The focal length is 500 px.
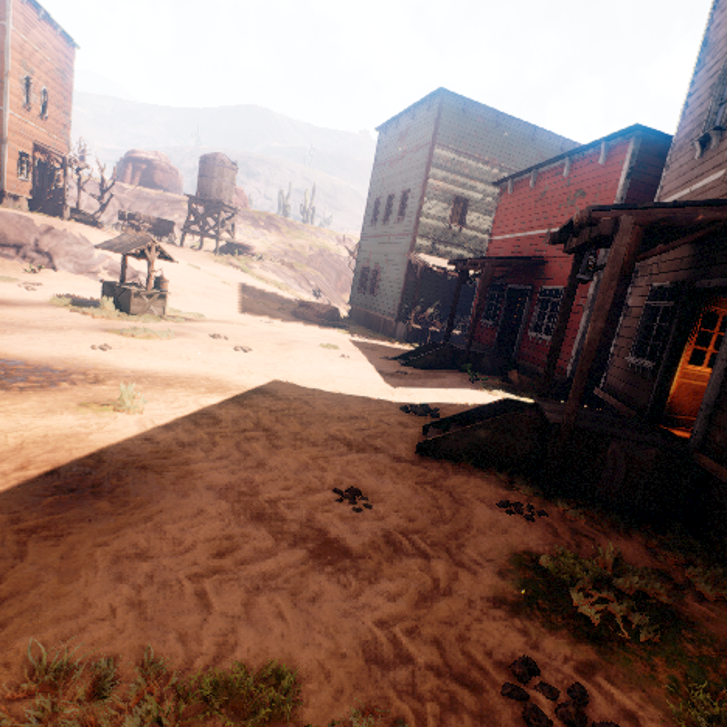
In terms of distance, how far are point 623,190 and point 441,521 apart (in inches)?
416

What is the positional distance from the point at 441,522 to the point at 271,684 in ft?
9.11

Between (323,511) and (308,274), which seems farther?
(308,274)

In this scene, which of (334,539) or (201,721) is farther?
(334,539)

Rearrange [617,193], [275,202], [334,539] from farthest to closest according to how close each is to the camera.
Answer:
[275,202]
[617,193]
[334,539]

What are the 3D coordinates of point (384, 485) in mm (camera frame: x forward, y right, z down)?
(5871, 267, 1471)

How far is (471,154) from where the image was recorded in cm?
2347

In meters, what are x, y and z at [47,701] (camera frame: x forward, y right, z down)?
(2.41, -1.53, 1.64)

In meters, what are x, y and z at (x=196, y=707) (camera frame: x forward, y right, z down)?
(2.59, -0.88, 1.83)

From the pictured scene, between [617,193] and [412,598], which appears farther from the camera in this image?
[617,193]

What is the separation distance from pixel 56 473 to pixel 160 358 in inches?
232

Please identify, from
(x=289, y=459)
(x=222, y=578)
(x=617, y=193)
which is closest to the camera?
(x=222, y=578)

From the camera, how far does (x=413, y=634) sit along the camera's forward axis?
131 inches

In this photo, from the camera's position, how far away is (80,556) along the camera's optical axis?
145 inches

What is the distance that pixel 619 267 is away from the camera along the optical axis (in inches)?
235

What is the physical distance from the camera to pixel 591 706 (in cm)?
290

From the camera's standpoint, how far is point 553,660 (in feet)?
10.7

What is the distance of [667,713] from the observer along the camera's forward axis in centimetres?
288

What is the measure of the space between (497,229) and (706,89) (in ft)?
33.2

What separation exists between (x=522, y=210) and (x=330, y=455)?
1389 centimetres

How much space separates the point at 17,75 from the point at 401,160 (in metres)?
21.2

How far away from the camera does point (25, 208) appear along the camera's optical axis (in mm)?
31770

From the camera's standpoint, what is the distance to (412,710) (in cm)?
272
